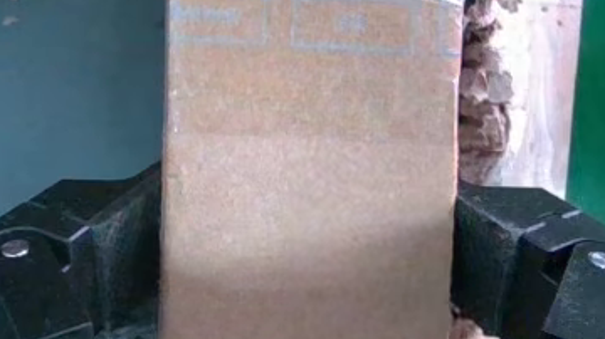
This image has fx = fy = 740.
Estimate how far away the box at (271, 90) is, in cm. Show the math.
Physical size ≈ 5.0 cm
Endpoints: (165, 88), (456, 96)
Size in pixels = √((456 − 165)² + (96 − 88)²) = 291 px
Depth = focal length × physical size / size in pixels = 740 × 5.0 / 291 = 12.7 cm
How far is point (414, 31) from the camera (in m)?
0.125
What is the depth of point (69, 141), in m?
0.405
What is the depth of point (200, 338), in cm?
12.8
